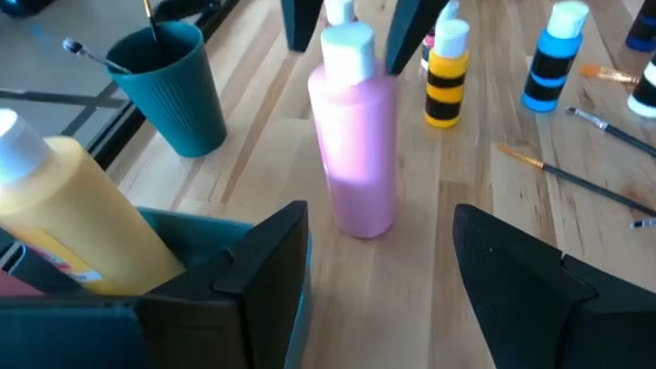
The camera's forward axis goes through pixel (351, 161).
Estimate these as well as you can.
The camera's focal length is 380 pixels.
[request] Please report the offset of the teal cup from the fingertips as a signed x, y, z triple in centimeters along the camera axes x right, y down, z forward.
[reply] (-15.9, -7.2, 19.5)
